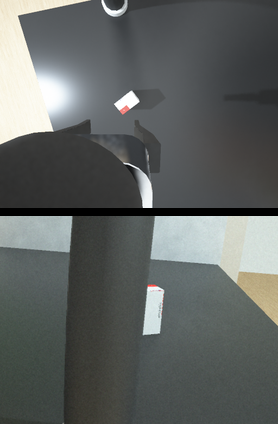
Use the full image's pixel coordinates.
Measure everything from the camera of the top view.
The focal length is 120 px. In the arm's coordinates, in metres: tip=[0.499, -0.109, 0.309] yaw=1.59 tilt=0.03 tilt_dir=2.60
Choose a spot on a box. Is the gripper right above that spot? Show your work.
Box: at (127, 102)
Going straight down, the gripper lands at: (126, 105)
Gap right in the image ≈ 0.004 m
Gap up in the image ≈ 0.007 m
Image right, in the arm's axes = (cos(yaw), sin(yaw)) = (cos(1.59), sin(1.59)) = (-0.019, 1.000)
Image up, in the arm's axes = (-sin(yaw), cos(yaw)) = (-1.000, -0.019)
Move = gap right · image right + gap up · image up = 0.004 · (-0.019, 1.000) + 0.007 · (-1.000, -0.019) = (-0.007, 0.004) m
Target = tip + move = (0.499, -0.109) + (-0.007, 0.004) = (0.492, -0.105) m
Length of the move = √((-0.007)² + 0.004²) = 0.008 m
Lined up (within 0.02 m)? 0.008 < 0.02, so yes
